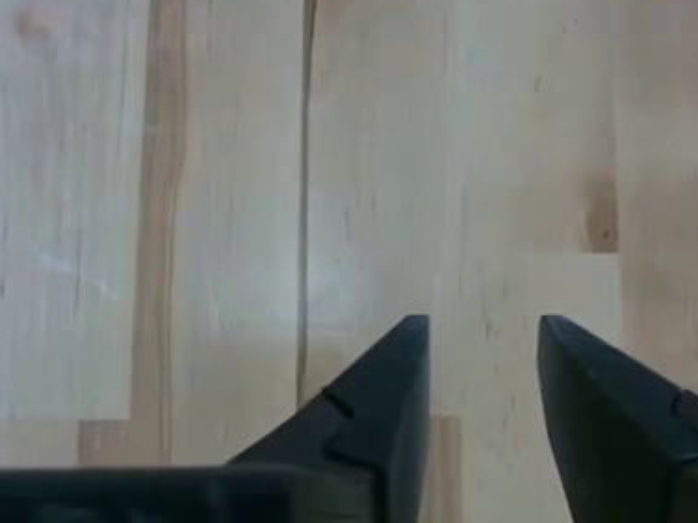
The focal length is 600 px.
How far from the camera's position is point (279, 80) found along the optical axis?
17.1cm

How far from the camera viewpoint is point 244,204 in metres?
0.170

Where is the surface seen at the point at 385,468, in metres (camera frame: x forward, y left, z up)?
(0.061, -0.004, -0.021)

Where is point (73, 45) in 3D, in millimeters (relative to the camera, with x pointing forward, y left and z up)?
(179, 76, 60)

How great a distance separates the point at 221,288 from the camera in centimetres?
16.9

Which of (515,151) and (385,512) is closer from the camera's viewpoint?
(385,512)

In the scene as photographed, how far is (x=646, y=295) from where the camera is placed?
0.506 ft

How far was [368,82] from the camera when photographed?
16.8 centimetres

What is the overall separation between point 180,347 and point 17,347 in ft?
0.141

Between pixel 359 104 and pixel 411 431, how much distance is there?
0.367 ft

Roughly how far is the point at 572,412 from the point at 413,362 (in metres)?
0.024

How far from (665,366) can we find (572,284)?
0.033 metres

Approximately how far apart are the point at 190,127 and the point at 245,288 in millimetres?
47

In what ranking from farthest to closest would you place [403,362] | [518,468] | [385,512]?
[518,468], [403,362], [385,512]

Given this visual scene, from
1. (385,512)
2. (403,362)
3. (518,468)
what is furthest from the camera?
(518,468)

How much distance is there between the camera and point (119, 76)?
177mm

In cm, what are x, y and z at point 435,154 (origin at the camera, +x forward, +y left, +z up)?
(16.4, -2.4, 2.9)

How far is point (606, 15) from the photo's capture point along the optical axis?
0.530 feet

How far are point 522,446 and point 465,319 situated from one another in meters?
0.036

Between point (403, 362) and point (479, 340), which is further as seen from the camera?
point (479, 340)

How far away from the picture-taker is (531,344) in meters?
0.157

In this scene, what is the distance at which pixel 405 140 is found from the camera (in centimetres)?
16.6
